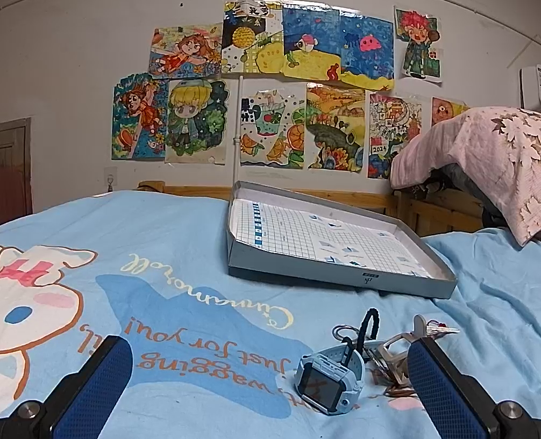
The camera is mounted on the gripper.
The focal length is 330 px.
Point (492, 293) is how far from the camera?
around 41.6 centimeters

Depth ordering question: point (228, 429) in front of point (401, 17) relative to the camera? True or false?
true

From the camera, how far is point (496, 299)?
around 39.4 centimeters

How far is point (496, 299) away from point (401, 17)?
around 139.2 centimeters

how far is point (286, 336) from point (64, 258) in real life
around 25.4 centimeters

How far is it from point (492, 293) over to point (228, 429)?
around 44.3 centimeters

